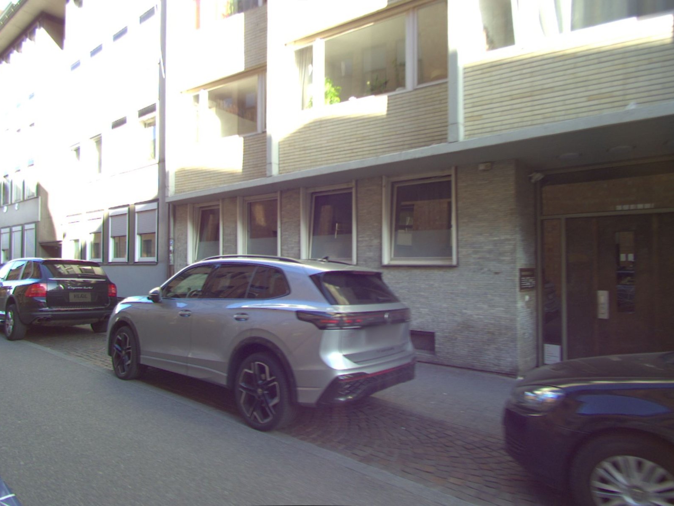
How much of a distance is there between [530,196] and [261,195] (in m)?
5.17

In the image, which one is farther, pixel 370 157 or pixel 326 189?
pixel 326 189

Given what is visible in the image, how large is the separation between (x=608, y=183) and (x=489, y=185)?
15.6 feet

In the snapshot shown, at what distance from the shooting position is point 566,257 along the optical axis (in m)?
6.61

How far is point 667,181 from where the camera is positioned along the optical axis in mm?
9426

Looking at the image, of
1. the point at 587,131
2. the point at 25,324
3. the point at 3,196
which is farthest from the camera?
the point at 3,196

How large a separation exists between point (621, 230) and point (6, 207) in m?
22.8

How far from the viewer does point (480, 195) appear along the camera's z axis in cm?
651

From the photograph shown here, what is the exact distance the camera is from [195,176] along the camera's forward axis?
981 centimetres

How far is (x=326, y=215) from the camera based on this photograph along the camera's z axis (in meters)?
8.57

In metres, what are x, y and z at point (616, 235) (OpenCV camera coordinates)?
(3.95, -0.24, 6.28)

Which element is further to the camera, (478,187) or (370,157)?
(370,157)

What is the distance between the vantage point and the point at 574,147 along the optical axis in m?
6.40

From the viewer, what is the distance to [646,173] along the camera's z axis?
28.0 feet

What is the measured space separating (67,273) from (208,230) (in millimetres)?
3346

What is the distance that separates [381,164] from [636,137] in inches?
127

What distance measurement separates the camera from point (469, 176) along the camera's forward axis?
21.6 ft

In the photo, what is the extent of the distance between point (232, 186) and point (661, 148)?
699cm

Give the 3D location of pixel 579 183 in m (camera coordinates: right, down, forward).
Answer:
(5.22, -1.46, 9.52)

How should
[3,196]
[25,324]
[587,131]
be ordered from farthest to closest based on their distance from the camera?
[3,196], [25,324], [587,131]

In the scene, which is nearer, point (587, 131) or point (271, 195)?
point (587, 131)

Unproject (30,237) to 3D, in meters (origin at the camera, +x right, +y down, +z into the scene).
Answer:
(-12.77, -0.62, 16.57)

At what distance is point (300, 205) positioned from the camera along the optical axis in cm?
830
